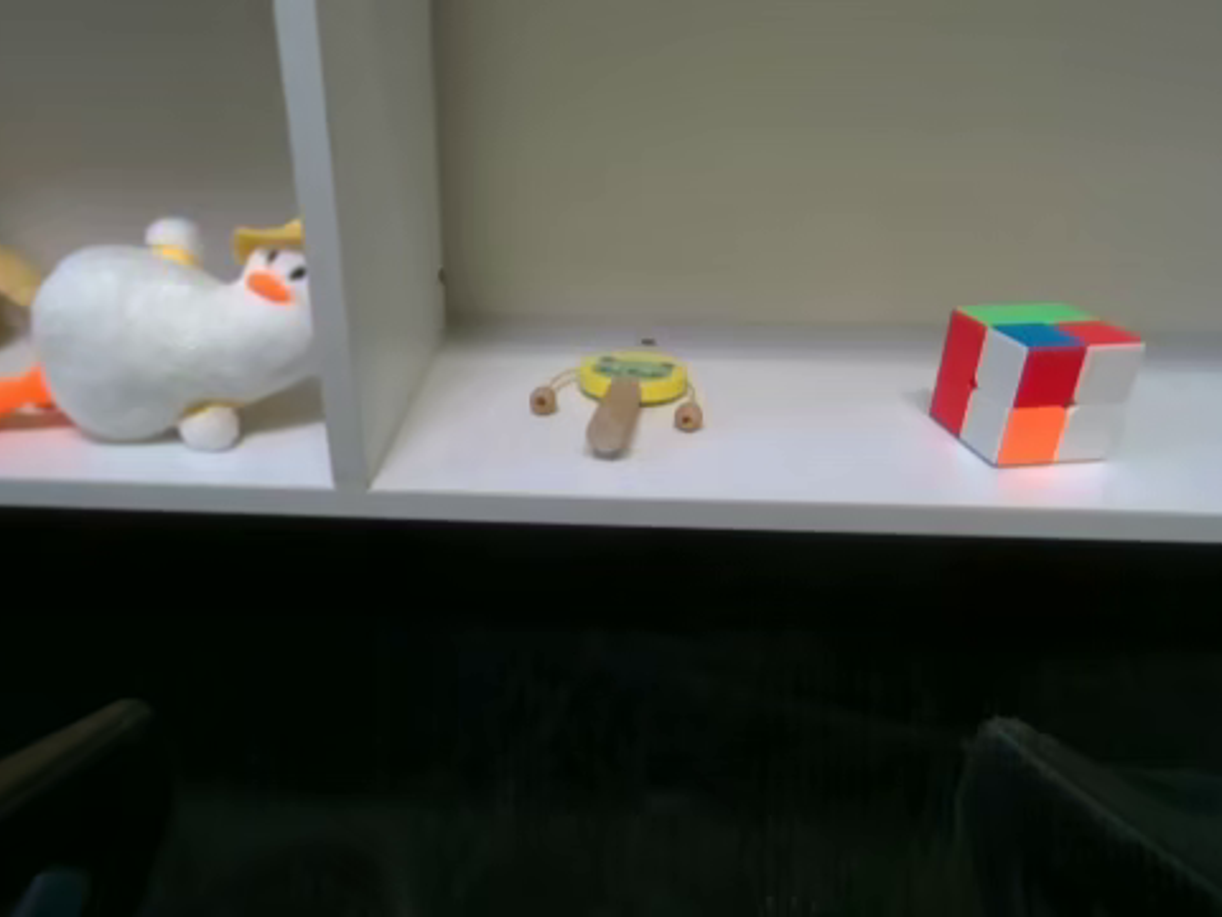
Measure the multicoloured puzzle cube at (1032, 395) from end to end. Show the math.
Actual size ≈ 6.5 cm
Endpoints: (1017, 464), (1053, 307)
Apparent size = √((1053 - 1017)² + (464 - 307)²) = 161 px
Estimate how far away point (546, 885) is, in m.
0.26
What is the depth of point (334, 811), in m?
0.29
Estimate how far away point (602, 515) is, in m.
0.30
